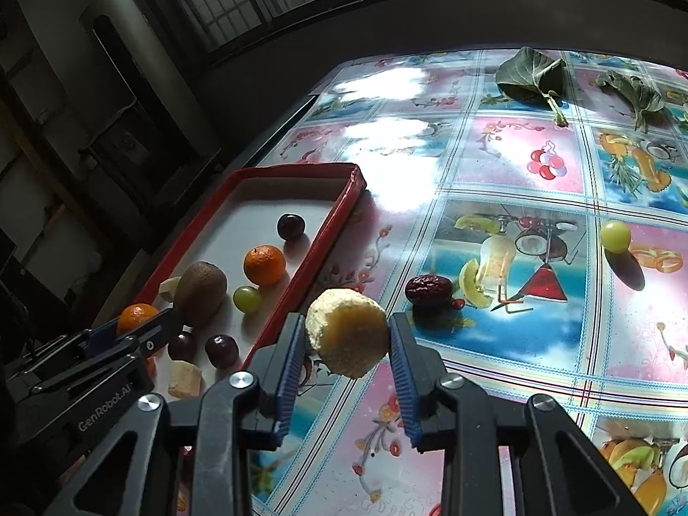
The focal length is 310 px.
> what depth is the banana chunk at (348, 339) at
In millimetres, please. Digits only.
105
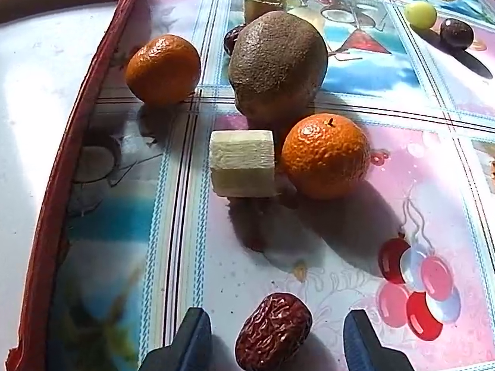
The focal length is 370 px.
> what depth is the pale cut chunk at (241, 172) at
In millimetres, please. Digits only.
130
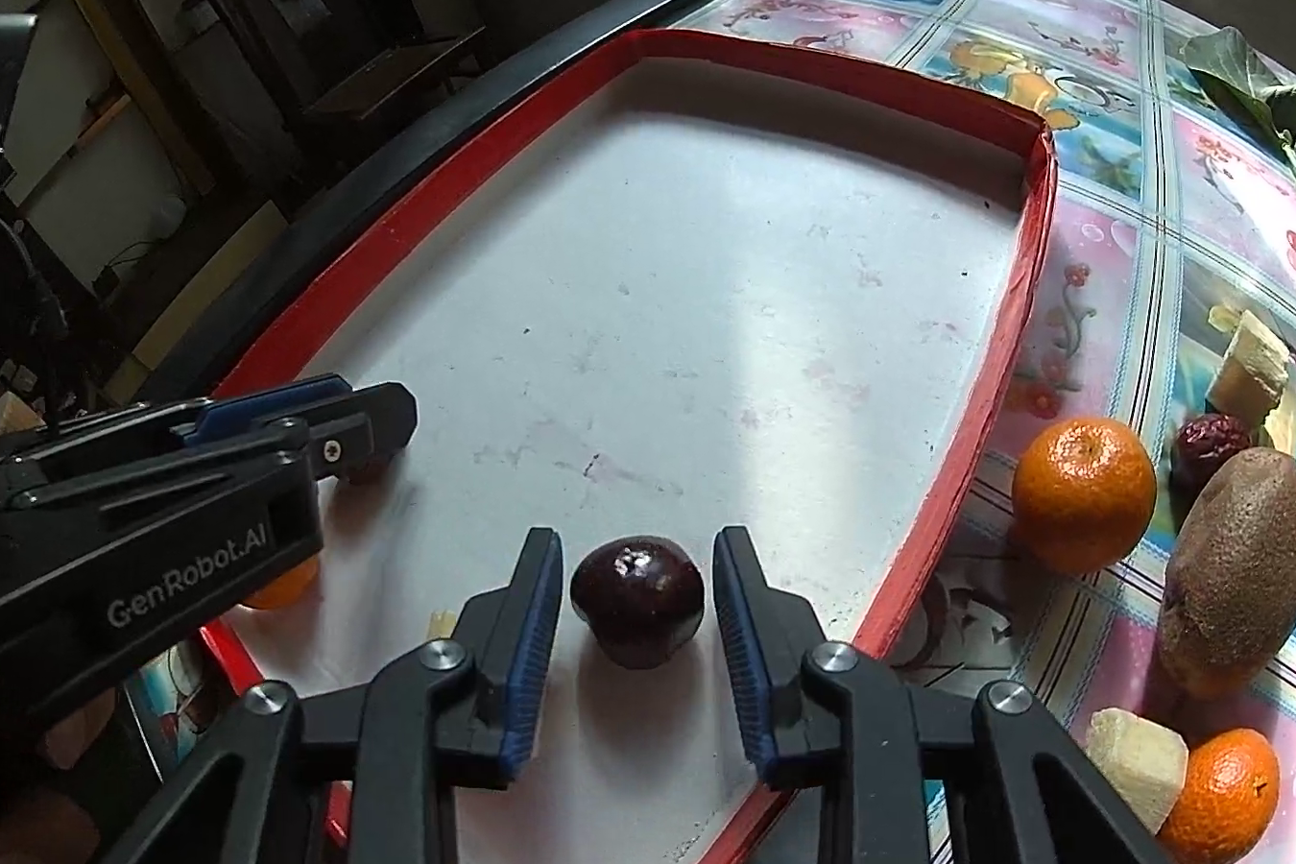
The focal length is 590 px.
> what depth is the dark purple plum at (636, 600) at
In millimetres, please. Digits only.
104
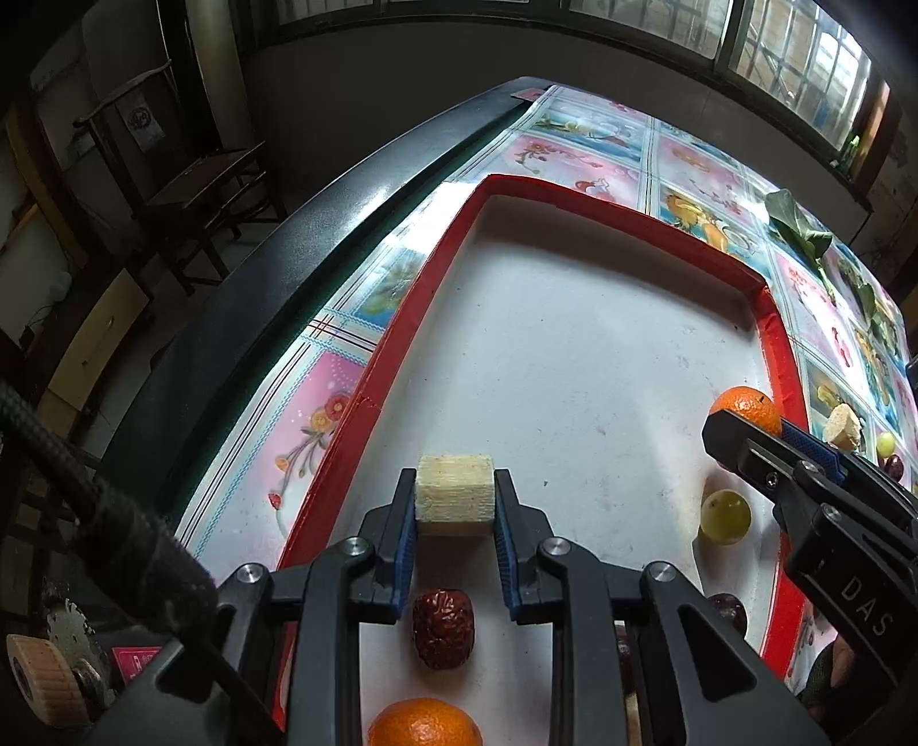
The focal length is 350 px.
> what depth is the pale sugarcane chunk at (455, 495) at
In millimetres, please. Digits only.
98
